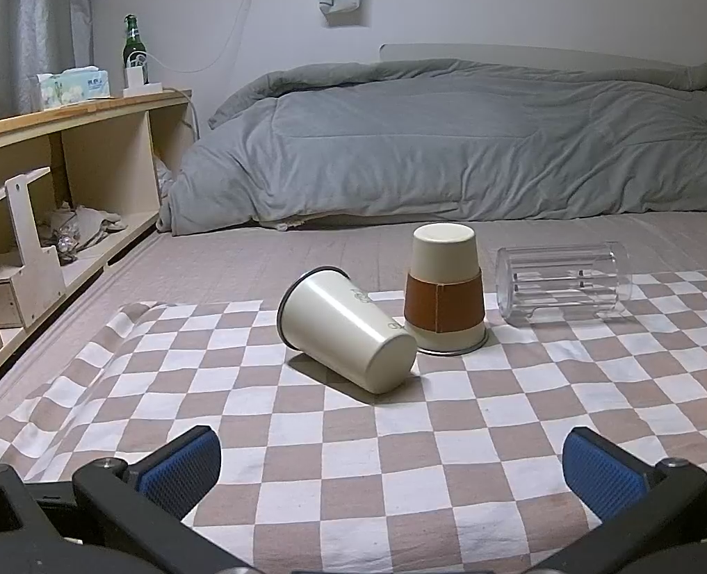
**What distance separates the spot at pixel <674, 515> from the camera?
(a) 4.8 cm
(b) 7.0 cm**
b

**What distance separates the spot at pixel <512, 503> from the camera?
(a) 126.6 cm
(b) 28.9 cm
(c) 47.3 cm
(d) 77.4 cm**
b

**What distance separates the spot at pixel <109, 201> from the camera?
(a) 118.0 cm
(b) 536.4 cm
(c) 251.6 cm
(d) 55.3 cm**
a

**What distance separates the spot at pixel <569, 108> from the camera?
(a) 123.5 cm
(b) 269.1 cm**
a

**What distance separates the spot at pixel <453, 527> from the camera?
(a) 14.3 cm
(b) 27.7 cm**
b

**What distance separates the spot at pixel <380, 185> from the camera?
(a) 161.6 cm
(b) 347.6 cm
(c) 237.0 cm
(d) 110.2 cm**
d

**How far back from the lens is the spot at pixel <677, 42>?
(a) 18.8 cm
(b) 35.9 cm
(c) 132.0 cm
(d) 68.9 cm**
c

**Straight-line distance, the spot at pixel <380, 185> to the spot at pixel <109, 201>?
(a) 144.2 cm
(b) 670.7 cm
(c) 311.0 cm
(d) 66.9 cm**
d

